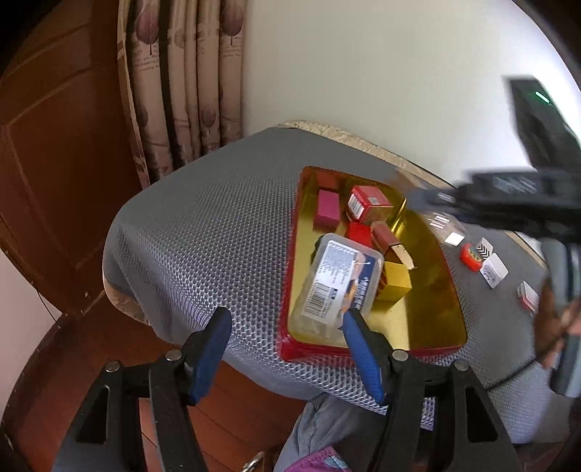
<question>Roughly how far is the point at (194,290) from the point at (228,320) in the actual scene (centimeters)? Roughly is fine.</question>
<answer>My estimate is 14 cm.</answer>
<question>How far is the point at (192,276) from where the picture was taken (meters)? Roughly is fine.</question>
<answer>The depth is 0.23 m.</answer>
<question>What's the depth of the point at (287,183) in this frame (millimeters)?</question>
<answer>Roughly 360 mm.</answer>
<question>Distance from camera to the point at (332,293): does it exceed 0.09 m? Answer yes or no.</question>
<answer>yes</answer>
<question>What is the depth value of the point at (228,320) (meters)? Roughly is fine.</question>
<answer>Approximately 0.10 m.</answer>
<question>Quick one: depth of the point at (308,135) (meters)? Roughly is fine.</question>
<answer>It's 0.52 m away.</answer>
